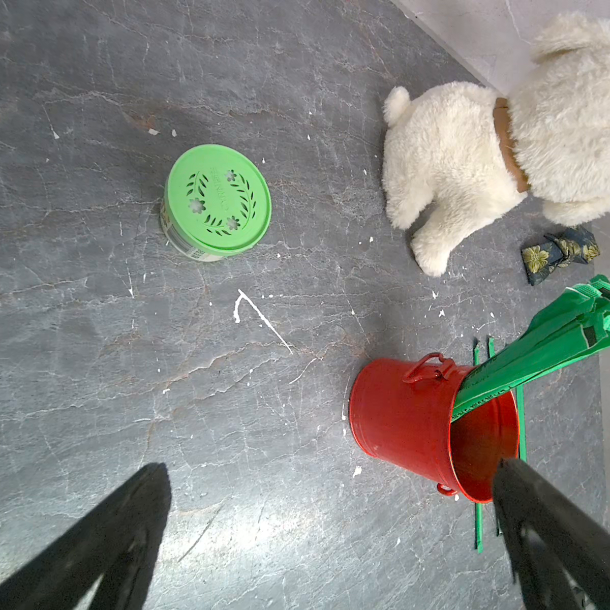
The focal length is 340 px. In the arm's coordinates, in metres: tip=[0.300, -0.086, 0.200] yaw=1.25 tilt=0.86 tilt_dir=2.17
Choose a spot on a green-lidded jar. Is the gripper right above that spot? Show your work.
Green-lidded jar: pixel (218, 204)
Spot straight below the gripper: (186, 408)
Gap right in the image ≈ 0.000 m
Gap up in the image ≈ 0.124 m
Image right, in the arm's axes = (cos(yaw), sin(yaw)) = (cos(1.25), sin(1.25)) = (0.315, 0.949)
Image up, in the arm's axes = (-sin(yaw), cos(yaw)) = (-0.949, 0.315)
Move = gap right × image right + gap up × image up = 0.000 × (0.315, 0.949) + 0.124 × (-0.949, 0.315) = (-0.118, 0.039) m
Target = tip + move = (0.300, -0.086) + (-0.118, 0.039) = (0.182, -0.047) m
Distance to move = √((-0.118)² + 0.039²) = 0.124 m
Lined up (within 0.02 m)? 0.124 ≥ 0.02, so no
